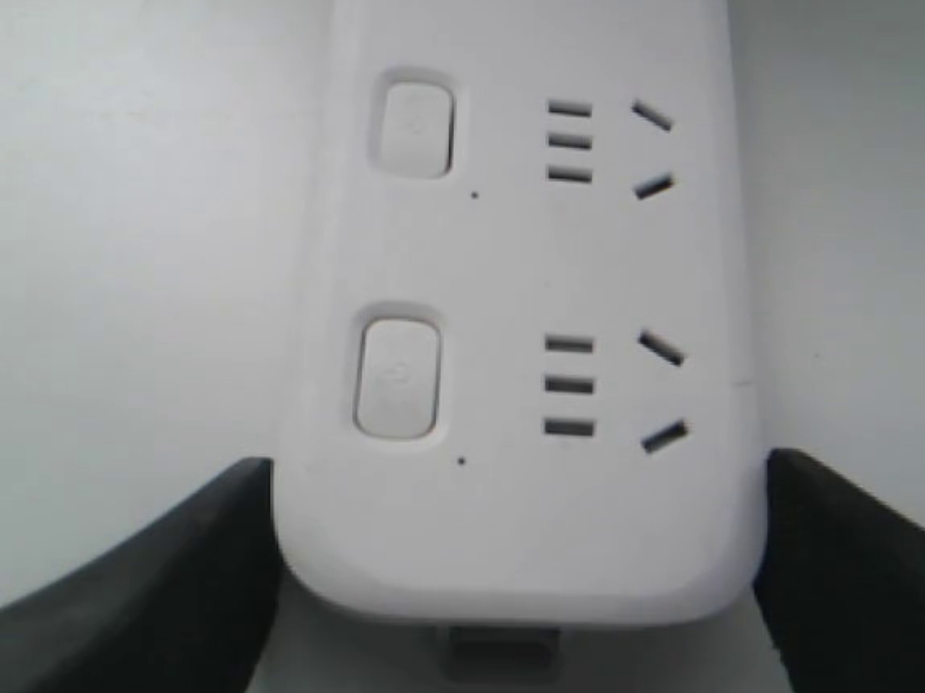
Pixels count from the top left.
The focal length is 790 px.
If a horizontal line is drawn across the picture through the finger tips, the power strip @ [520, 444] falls above it.
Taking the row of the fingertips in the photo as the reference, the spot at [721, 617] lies below it.
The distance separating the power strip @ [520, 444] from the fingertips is 1.7 cm.
